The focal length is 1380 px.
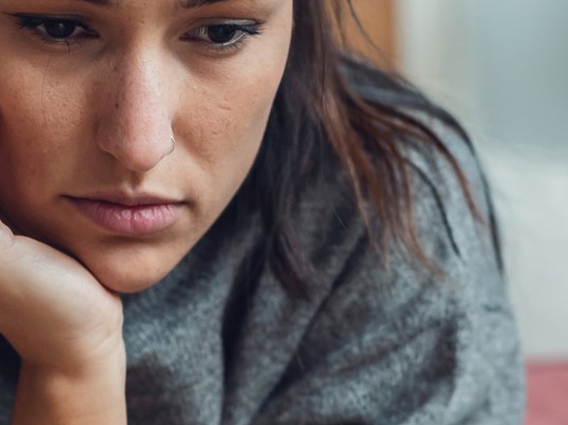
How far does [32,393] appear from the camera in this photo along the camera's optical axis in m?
0.73

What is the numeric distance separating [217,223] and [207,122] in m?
0.18

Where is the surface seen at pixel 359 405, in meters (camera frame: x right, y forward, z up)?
(0.04, 0.83, -0.11)

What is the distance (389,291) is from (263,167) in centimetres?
10

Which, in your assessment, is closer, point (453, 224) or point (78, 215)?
point (78, 215)

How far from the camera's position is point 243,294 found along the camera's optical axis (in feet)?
2.85

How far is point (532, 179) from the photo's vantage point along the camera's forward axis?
1338mm

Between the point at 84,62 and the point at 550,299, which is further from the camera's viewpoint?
the point at 550,299

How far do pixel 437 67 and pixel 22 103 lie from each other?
56.1 inches

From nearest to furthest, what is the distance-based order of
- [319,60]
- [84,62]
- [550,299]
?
[84,62]
[319,60]
[550,299]

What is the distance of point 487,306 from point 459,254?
0.12 feet

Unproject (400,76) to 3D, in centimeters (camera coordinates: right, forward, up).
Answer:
(7, 91, 9)

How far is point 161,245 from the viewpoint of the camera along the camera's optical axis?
0.71 meters

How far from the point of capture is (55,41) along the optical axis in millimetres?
646

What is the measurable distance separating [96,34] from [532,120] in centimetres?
149

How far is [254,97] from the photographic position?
0.69 m

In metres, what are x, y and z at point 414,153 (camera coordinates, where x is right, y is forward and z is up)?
(0.08, 0.87, 0.04)

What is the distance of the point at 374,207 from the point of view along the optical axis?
0.83 m

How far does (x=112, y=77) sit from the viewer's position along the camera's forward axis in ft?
2.10

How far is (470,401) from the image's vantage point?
835 millimetres

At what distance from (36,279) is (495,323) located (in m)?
0.31

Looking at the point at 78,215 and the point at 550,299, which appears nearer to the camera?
the point at 78,215

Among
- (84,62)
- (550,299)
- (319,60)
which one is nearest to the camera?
(84,62)
